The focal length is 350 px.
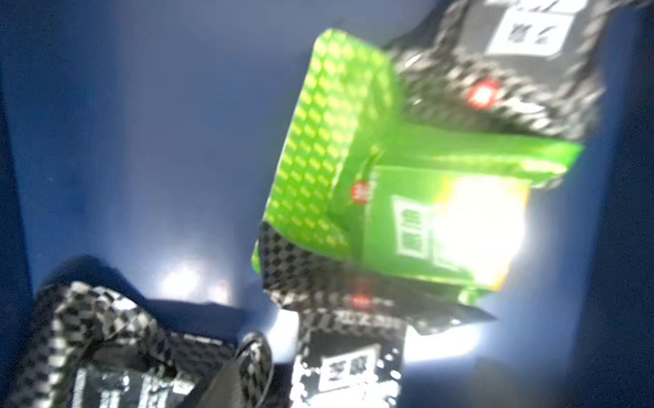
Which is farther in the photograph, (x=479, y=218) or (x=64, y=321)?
(x=64, y=321)

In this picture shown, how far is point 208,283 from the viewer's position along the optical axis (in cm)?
12.0

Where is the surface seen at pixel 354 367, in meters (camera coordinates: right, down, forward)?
(0.009, 0.045, 0.108)

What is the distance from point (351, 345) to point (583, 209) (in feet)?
0.295

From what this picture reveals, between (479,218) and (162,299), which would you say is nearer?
(479,218)

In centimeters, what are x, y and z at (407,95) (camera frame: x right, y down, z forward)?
(2.2, -2.7, 9.0)

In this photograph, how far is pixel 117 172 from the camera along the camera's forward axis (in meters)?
0.111

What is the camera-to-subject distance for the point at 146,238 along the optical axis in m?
0.116

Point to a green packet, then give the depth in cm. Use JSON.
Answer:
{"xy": [407, 206], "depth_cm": 9.2}

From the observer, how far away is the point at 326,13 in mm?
97

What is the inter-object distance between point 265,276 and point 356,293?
0.027 metres

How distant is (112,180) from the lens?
0.365 ft

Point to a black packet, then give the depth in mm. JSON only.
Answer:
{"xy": [347, 389], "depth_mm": 109}

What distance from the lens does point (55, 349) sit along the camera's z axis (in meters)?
0.112

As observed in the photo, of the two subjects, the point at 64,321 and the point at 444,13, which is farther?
the point at 64,321

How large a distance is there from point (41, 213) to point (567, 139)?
153mm

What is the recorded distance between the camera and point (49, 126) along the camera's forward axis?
0.351 feet

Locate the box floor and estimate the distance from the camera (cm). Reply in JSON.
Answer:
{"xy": [190, 71], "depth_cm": 10.2}

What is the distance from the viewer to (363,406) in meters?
0.110

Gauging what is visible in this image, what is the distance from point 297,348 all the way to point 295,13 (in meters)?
0.093
